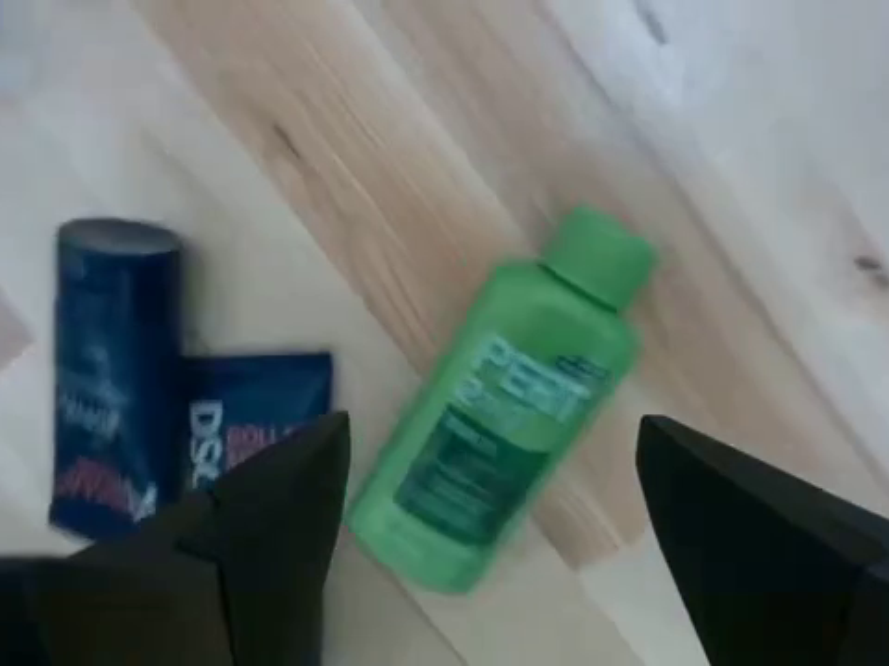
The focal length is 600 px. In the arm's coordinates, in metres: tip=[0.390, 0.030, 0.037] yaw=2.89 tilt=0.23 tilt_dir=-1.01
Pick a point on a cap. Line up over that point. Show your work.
Cap: pixel (599, 258)
Going straight down, the gripper lands at: (506, 395)
Error right in the picture ~ 0.019 m
Error up in the picture ~ 0.031 m
Picture right, in the arm's axes = (cos(yaw), sin(yaw)) = (cos(2.89), sin(2.89)) = (-0.969, 0.249)
Picture up, in the arm's axes = (-sin(yaw), cos(yaw)) = (-0.249, -0.969)
Move = error right * picture right + error up * picture up = 0.019 * (-0.969, 0.249) + 0.031 * (-0.249, -0.969) = (-0.026, -0.025) m
Target = tip + move = (0.390, 0.030) + (-0.026, -0.025) = (0.364, 0.005) m
Distance to move = sqrt((-0.026)**2 + (-0.025)**2) = 0.036 m
Lined up before moving (within 0.02 m)? 0.036 >= 0.02, so no
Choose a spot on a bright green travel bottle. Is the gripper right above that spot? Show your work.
Bright green travel bottle: pixel (541, 354)
Going straight down, the gripper lands at: (506, 395)
Error right in the picture ~ 0.008 m
Error up in the picture ~ 0.010 m
Picture right, in the arm's axes = (cos(yaw), sin(yaw)) = (cos(2.89), sin(2.89)) = (-0.969, 0.249)
Picture up, in the arm's axes = (-sin(yaw), cos(yaw)) = (-0.249, -0.969)
Move = error right * picture right + error up * picture up = 0.008 * (-0.969, 0.249) + 0.010 * (-0.249, -0.969) = (-0.010, -0.008) m
Target = tip + move = (0.390, 0.030) + (-0.010, -0.008) = (0.380, 0.022) m
Distance to move = sqrt((-0.010)**2 + (-0.008)**2) = 0.013 m
Lined up (within 0.02 m)? 0.013 < 0.02, so yes
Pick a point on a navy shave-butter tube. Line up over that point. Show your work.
Navy shave-butter tube: pixel (117, 304)
Going straight down, the gripper lands at: (506, 395)
Error right in the picture ~ -0.095 m
Error up in the picture ~ 0.019 m
Picture right, in the arm's axes = (cos(yaw), sin(yaw)) = (cos(2.89), sin(2.89)) = (-0.969, 0.249)
Picture up, in the arm's axes = (-sin(yaw), cos(yaw)) = (-0.249, -0.969)
Move = error right * picture right + error up * picture up = -0.095 * (-0.969, 0.249) + 0.019 * (-0.249, -0.969) = (0.087, -0.042) m
Target = tip + move = (0.390, 0.030) + (0.087, -0.042) = (0.477, -0.012) m
Distance to move = sqrt(0.087**2 + (-0.042)**2) = 0.097 m
Lined up before moving (within 0.02 m)? 0.097 >= 0.02, so no
